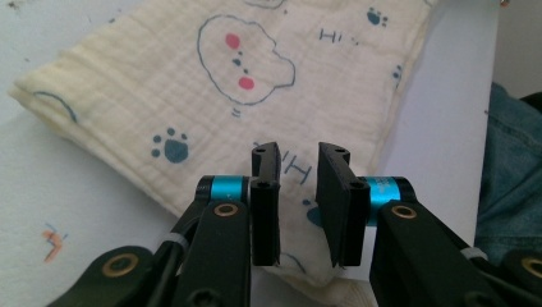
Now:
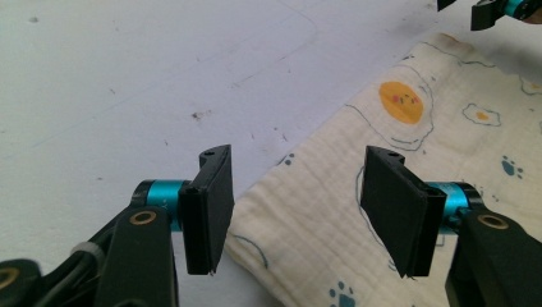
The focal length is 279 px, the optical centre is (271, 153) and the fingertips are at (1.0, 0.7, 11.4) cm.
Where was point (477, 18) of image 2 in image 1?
out of view
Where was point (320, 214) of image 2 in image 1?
[150, 64]
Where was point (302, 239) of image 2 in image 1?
[123, 87]
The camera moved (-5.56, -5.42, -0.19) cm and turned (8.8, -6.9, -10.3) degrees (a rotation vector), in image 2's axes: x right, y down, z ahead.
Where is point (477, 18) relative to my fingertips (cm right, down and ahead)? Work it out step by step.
Same point in image 1: out of view, so can't triangulate
Estimated depth ~ 22.5 cm
Right of the camera ~ 16.9 cm
Down from the camera ~ -11.0 cm
Offset = (right, down, depth) - fingertips = (16.9, -11.0, 22.5) - (1.0, 0.7, 11.4) = (15.9, -11.7, 11.1) cm
Is that point where the fingertips would close? no
